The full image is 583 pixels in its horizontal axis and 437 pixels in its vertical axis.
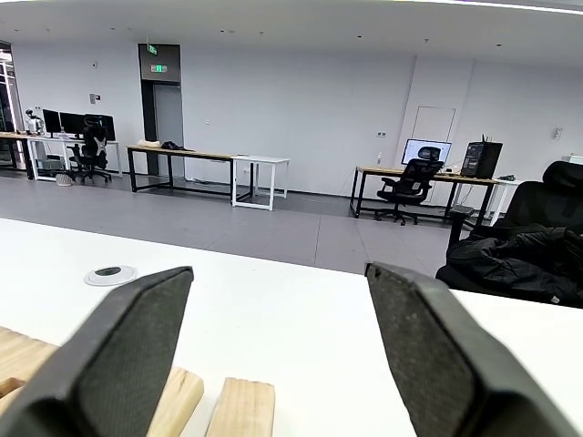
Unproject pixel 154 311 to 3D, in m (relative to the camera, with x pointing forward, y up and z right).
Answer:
(0.073, -0.019, -0.035)

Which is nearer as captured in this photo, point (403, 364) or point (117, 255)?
point (403, 364)

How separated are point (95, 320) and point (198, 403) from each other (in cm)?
17.4

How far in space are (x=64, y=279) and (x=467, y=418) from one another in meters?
0.457

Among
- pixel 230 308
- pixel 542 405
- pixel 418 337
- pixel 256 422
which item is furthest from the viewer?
pixel 230 308

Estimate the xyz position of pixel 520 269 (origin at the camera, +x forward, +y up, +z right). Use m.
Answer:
(0.897, -0.092, 0.756)

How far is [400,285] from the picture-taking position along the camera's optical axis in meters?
0.075

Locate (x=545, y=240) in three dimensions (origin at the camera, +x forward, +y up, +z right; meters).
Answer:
(0.916, 0.000, 0.856)

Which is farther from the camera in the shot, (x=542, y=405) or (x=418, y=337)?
(x=418, y=337)

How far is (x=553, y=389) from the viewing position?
0.863 ft

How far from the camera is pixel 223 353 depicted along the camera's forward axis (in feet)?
0.880

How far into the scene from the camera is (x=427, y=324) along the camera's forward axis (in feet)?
0.207

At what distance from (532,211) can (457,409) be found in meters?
1.351

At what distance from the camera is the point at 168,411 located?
18.1 centimetres

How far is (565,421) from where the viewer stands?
0.043 m

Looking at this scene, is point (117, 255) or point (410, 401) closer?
point (410, 401)

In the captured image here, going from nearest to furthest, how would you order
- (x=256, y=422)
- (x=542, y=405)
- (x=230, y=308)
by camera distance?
1. (x=542, y=405)
2. (x=256, y=422)
3. (x=230, y=308)

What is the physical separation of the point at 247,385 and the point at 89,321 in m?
0.163

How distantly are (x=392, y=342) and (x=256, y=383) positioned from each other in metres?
0.151

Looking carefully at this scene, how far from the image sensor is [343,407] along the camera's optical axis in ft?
0.730

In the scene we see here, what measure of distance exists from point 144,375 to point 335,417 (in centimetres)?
19.3

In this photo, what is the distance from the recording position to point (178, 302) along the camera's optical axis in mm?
87

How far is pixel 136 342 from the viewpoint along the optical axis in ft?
0.212
